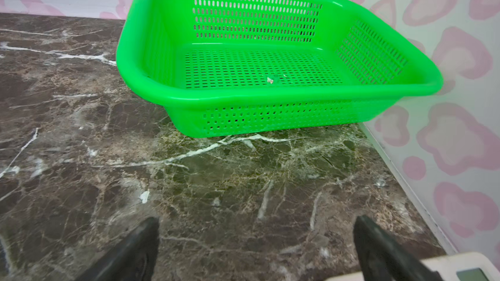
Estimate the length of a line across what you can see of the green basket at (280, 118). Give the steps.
True span ≈ 34.8 cm
Opposite edges: (117, 49), (443, 81)
Span in pixels = √((443 - 117)² + (81 - 49)²) = 328 px
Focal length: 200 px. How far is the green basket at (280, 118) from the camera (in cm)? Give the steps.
Depth = focal length · true span / span in pixels = 200 · 34.8 / 328 = 21.2 cm
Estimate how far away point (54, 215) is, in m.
0.17
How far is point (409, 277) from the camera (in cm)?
6.1
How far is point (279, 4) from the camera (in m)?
0.36
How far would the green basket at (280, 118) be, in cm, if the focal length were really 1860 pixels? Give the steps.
Depth = focal length · true span / span in pixels = 1860 · 34.8 / 328 = 197.3 cm
